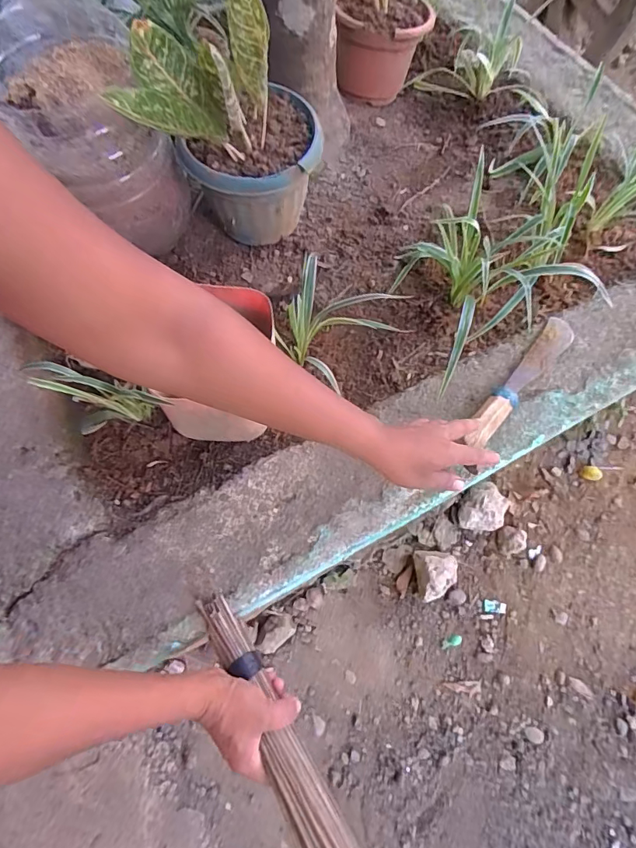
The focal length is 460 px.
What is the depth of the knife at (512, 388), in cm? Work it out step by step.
Opposite edges: (566, 321), (469, 445)
Actual span parallel to the image plane ≈ 20.5 cm
Span in the image = sqrt((566 - 469)^2 + (445 - 321)^2) = 157 px
Depth = focal length * actual span / span in the image = 460 * 20.5 / 157 = 60.1 cm
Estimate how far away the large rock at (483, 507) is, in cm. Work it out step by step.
Opposite edges: (458, 507), (508, 507)
Actual span parallel to the image plane ≈ 12.4 cm
Span in the image = 508 - 458 = 50 px
Depth = focal length * actual span / span in the image = 460 * 12.4 / 50 = 114.1 cm
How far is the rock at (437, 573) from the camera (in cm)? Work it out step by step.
Opposite edges: (428, 551), (428, 603)
Actual span parallel to the image plane ≈ 12.1 cm
Span in the image = 603 - 551 = 52 px
Depth = focal length * actual span / span in the image = 460 * 12.1 / 52 = 107.0 cm
